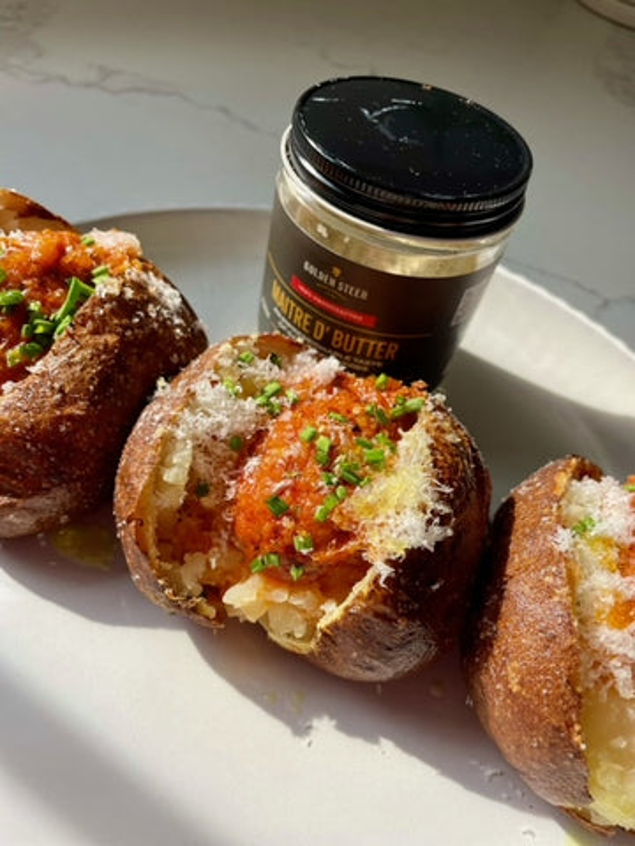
longest dimension the black jar lid
No need to be exact. Answer: 7 cm
Tell me if the crispy potato skin near 373,608 would slide into a 20 cm opening without touching the sides. Reply YES or NO. Answer: YES
Do you know how wide the butter jar near 390,221 is? No need to be exact. Answer: 7 cm
Grasp planning: width of the potato with cheese topping near 306,504? No need to be exact. Answer: 10 cm
